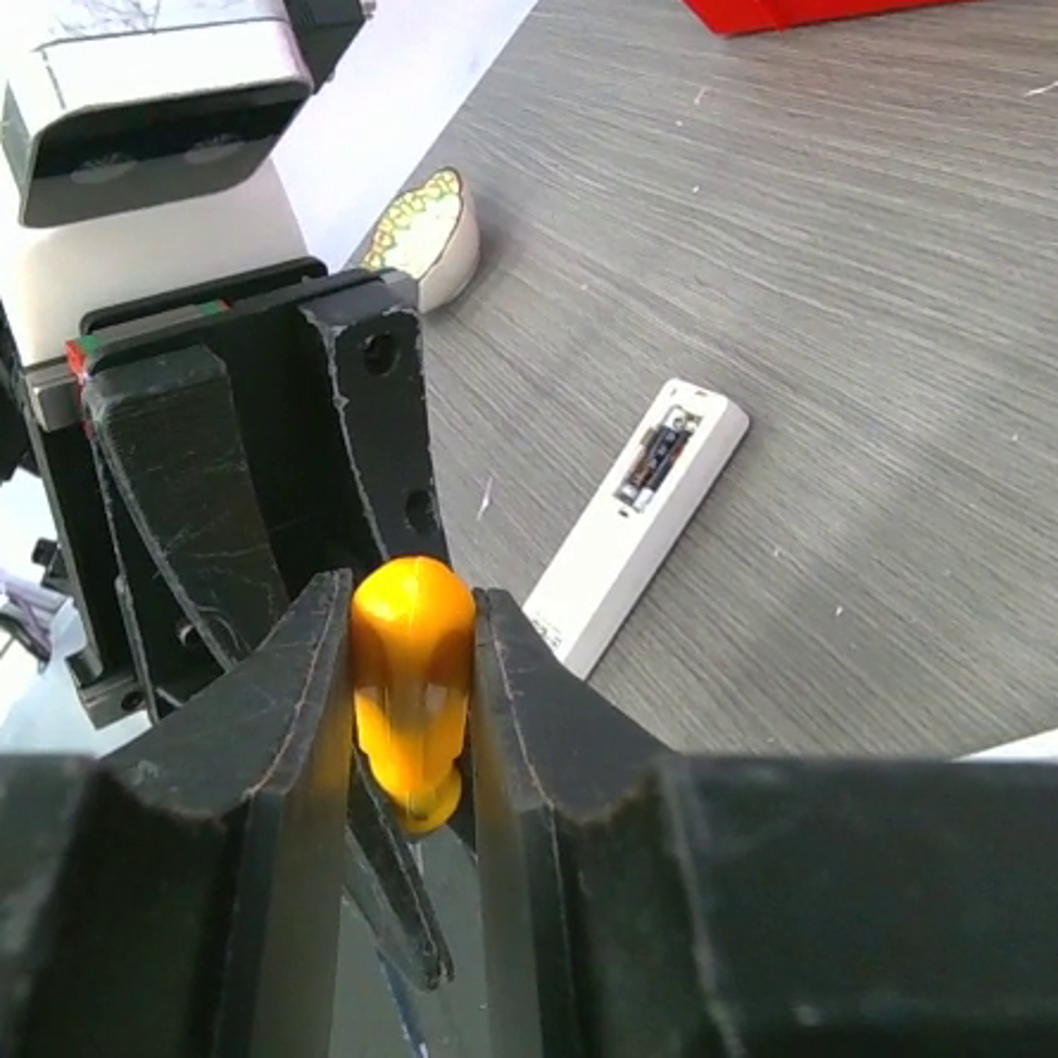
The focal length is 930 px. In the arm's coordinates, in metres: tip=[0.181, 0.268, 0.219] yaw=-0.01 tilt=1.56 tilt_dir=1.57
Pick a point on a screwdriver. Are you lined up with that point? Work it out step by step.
Screwdriver: pixel (414, 607)
Spot straight below the gripper: (921, 871)
Offset right in the picture ~ 0.014 m (as if seen from straight overhead; perspective puts the point's pixel left of the landing spot)
Offset up in the picture ~ -0.015 m (as if seen from straight overhead; perspective puts the point's pixel above the landing spot)
Picture right, in the arm's axes = (cos(yaw), sin(yaw)) = (cos(-0.01), sin(-0.01)) = (1.000, -0.010)
Picture up, in the arm's axes = (-sin(yaw), cos(yaw)) = (0.010, 1.000)
Move = offset right * picture right + offset up * picture up = 0.014 * (1.000, -0.010) + (-0.015) * (0.010, 1.000) = (0.014, -0.015) m
New position = tip + move = (0.181, 0.268) + (0.014, -0.015) = (0.195, 0.253) m
Length of the move = sqrt(0.014**2 + (-0.015)**2) = 0.021 m
Lined up (within 0.02 m)? 0.021 >= 0.02, so no
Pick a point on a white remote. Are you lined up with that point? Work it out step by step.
White remote: pixel (690, 433)
Spot straight below the gripper: (921, 871)
Offset right in the picture ~ -0.028 m
Offset up in the picture ~ 0.168 m
Picture right, in the arm's axes = (cos(yaw), sin(yaw)) = (cos(-0.01), sin(-0.01)) = (1.000, -0.010)
Picture up, in the arm's axes = (-sin(yaw), cos(yaw)) = (0.010, 1.000)
Move = offset right * picture right + offset up * picture up = -0.028 * (1.000, -0.010) + 0.168 * (0.010, 1.000) = (-0.026, 0.168) m
New position = tip + move = (0.181, 0.268) + (-0.026, 0.168) = (0.155, 0.436) m
Length of the move = sqrt((-0.026)**2 + 0.168**2) = 0.170 m
Lined up (within 0.02 m)? 0.170 >= 0.02, so no
